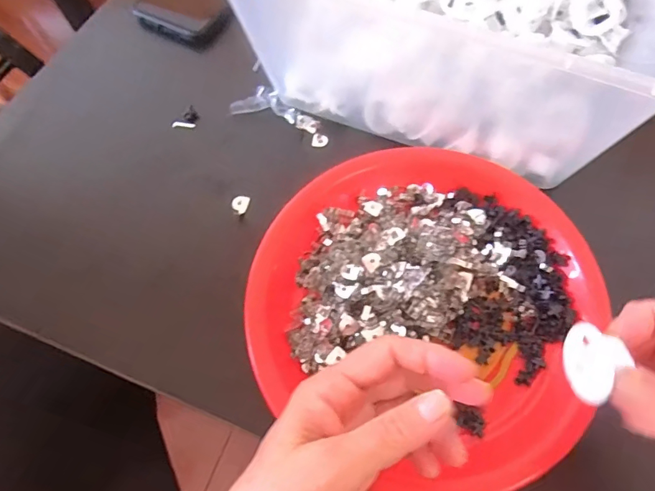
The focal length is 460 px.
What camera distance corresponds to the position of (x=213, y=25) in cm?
43.2

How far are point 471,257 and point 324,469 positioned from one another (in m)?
0.191

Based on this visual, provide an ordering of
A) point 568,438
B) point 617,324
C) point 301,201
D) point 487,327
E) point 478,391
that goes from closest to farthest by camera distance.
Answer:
point 617,324 < point 478,391 < point 568,438 < point 487,327 < point 301,201

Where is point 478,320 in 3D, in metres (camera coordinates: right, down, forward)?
(0.103, 0.051, 0.309)

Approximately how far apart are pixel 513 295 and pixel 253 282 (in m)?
0.178

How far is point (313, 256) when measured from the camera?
13.09 inches

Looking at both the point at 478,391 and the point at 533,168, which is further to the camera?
the point at 533,168

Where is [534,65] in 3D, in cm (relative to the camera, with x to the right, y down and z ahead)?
(15.8, -13.8, 33.9)

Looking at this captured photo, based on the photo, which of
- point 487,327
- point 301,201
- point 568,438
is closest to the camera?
point 568,438

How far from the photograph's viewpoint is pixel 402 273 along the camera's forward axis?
30.8 centimetres

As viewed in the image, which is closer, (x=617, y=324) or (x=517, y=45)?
(x=617, y=324)

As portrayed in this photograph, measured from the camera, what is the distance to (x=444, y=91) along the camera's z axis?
35.6 centimetres

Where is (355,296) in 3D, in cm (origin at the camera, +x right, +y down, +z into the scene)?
(1.9, 3.3, 30.5)

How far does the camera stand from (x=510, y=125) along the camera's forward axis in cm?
35.2

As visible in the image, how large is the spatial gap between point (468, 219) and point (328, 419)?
18.6 cm

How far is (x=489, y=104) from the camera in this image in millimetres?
352

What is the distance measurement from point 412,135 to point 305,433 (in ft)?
0.796

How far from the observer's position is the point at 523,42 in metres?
0.338

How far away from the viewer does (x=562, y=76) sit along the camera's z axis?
0.336 m

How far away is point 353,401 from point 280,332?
3.63 inches

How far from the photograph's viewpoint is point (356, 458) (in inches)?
7.59

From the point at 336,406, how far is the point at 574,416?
155 mm

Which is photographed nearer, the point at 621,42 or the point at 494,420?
the point at 494,420
